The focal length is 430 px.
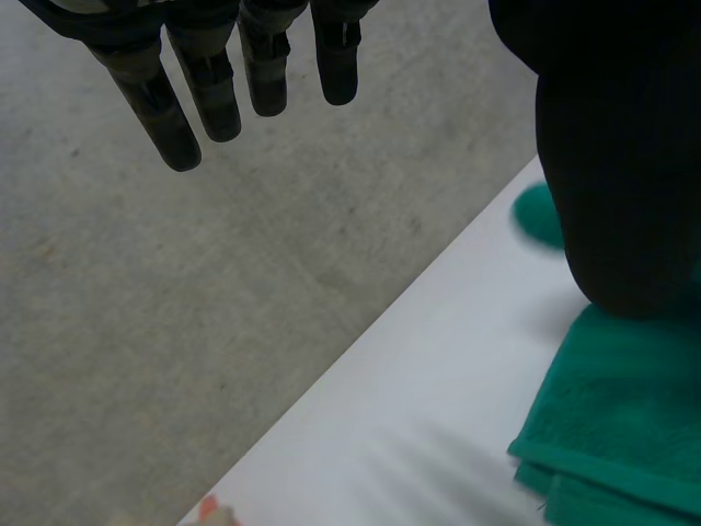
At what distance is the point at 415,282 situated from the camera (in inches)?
29.71

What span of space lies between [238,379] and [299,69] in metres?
0.515

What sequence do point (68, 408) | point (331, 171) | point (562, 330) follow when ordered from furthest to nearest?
point (331, 171) > point (68, 408) > point (562, 330)

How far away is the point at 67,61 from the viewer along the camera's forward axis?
0.602m

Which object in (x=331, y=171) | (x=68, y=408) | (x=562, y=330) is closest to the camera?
(x=562, y=330)

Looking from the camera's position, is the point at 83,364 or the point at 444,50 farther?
the point at 444,50

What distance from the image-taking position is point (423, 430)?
1.275 feet

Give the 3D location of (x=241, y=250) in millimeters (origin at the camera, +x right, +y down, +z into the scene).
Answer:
(-172, -25, 671)

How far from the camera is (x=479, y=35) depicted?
2.787 feet

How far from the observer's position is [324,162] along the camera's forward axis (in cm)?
72.5

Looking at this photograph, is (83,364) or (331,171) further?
(331,171)

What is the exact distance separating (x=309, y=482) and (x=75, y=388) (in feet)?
1.199

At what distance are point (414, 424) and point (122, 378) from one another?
1.421ft

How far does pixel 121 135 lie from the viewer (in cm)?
62.0

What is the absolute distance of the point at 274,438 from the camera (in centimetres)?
62.2

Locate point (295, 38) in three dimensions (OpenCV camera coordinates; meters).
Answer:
(-0.095, -0.384, 0.720)

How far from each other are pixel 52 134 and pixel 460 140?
66.8 cm

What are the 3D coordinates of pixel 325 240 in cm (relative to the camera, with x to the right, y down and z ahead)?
(-4.3, -4.4, 71.9)

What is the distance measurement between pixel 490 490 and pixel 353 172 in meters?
0.560

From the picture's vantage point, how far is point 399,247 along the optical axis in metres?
0.764

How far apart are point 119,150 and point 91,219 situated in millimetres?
108

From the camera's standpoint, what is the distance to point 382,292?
0.749 meters
